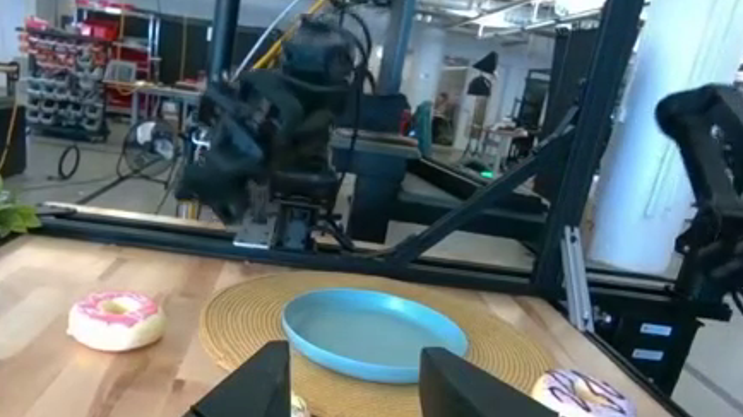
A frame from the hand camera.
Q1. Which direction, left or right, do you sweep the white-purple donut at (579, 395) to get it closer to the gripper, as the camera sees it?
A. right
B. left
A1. B. left

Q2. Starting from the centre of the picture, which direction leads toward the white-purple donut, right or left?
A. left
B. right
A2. B. right

